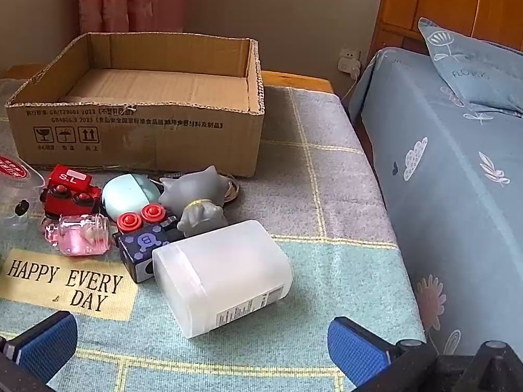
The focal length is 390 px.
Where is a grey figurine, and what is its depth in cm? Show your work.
Position in the image: (195, 197)
Edges: (167, 209), (224, 195)
Size in the image = √((224 − 167)² + (209 − 195)²) = 59 px
Real size ≈ 5.0 cm
Depth = focal length × real size / size in the image = 390 × 5.0 / 59 = 33.1 cm
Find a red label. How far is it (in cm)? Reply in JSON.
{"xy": [2, 164], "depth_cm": 30.4}
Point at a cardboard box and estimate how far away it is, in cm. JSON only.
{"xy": [110, 86], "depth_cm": 49.6}
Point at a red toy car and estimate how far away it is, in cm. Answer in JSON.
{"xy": [69, 192], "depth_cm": 31.7}
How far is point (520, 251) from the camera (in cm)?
48.1
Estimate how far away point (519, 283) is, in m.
0.451
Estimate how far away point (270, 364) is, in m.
0.251
